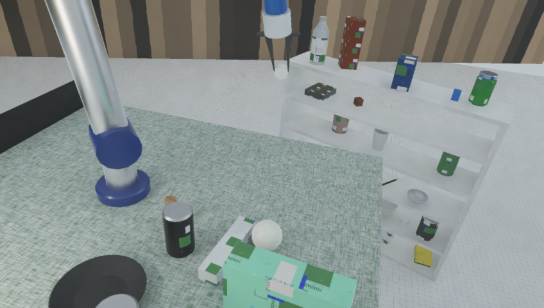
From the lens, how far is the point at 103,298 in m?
0.73

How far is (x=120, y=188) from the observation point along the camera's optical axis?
3.179ft

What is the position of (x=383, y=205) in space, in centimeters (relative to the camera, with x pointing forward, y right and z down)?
(178.4, 54.7, 25.1)

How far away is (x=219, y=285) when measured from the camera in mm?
783

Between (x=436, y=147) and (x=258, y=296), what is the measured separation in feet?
3.33

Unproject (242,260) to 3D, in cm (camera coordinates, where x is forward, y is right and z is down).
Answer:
(63.9, -5.1, 18.8)

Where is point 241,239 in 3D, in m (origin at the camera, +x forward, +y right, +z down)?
(0.852, -0.072, 0.201)

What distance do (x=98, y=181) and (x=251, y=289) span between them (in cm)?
58.9

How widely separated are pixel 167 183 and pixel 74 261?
330mm

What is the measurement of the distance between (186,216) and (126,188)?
11.27 inches

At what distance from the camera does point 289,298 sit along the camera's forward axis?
616mm

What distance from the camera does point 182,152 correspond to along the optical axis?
47.90 inches

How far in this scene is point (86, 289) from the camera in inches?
29.43

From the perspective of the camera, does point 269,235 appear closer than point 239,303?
No

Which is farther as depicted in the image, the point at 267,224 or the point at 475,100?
the point at 475,100

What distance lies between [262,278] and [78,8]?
0.63 m

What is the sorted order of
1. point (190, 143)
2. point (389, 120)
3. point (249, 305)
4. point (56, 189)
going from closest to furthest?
point (249, 305) < point (56, 189) < point (190, 143) < point (389, 120)

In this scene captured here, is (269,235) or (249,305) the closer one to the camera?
(249,305)

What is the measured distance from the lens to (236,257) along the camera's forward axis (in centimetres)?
64.5

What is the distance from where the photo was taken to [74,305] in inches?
28.17

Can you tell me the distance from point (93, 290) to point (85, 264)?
64mm

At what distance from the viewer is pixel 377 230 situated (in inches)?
38.05

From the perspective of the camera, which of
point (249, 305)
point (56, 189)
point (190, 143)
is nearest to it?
point (249, 305)
